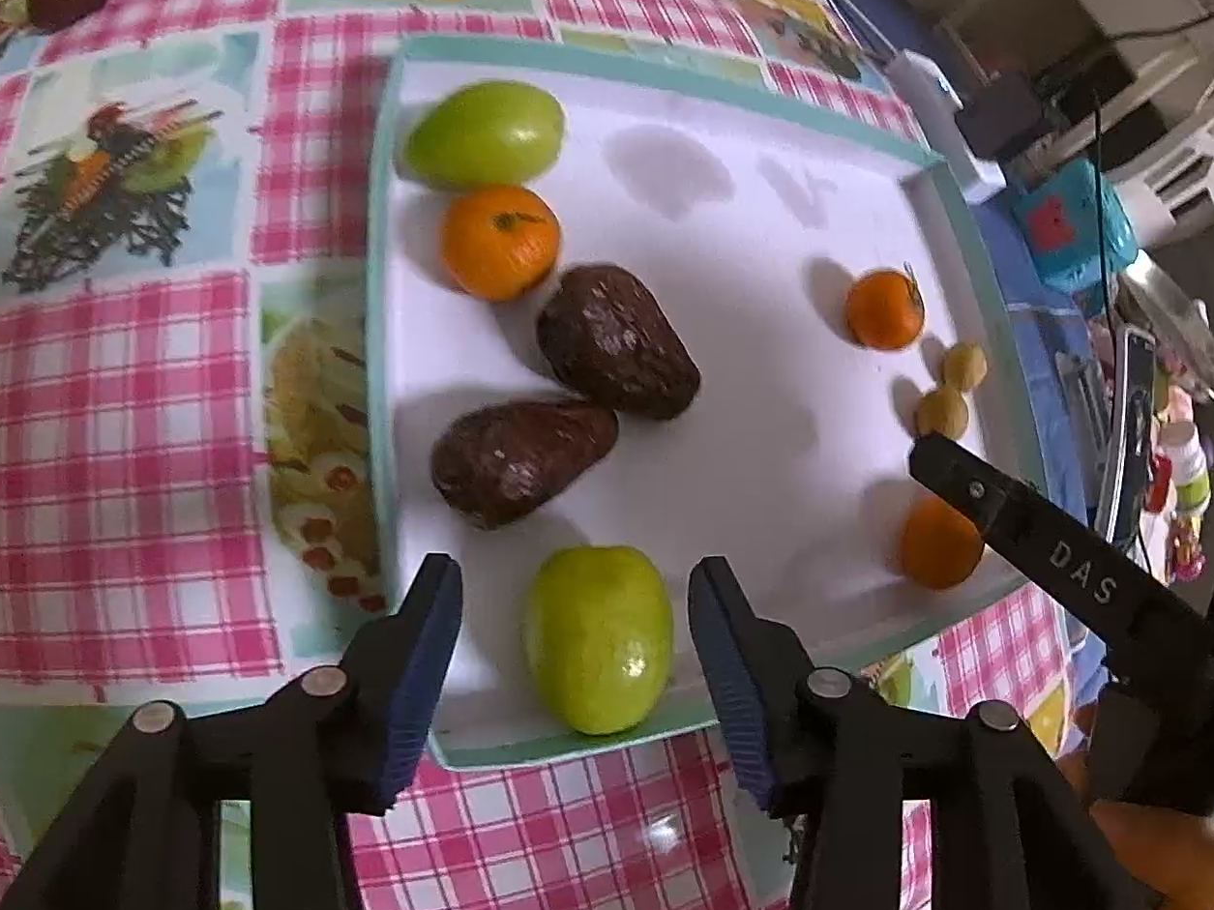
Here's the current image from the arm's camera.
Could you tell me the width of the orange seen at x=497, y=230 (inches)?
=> Around 1.3 in.
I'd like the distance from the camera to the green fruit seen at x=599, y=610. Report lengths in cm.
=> Around 13.5 cm.
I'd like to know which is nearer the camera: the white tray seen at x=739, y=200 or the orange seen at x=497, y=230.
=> The orange.
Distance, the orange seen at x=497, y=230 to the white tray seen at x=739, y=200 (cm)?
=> Around 12.2 cm.
